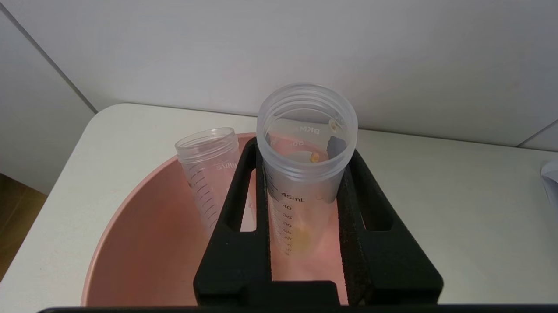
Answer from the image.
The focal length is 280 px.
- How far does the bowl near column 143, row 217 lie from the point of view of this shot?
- Depth: 15.0 centimeters.
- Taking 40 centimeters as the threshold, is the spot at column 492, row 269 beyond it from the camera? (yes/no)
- no
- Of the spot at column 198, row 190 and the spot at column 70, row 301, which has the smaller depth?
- The spot at column 198, row 190 is closer.
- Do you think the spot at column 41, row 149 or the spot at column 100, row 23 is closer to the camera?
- The spot at column 100, row 23 sits closer.
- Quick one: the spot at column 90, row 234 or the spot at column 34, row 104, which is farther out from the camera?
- The spot at column 34, row 104 is further away.
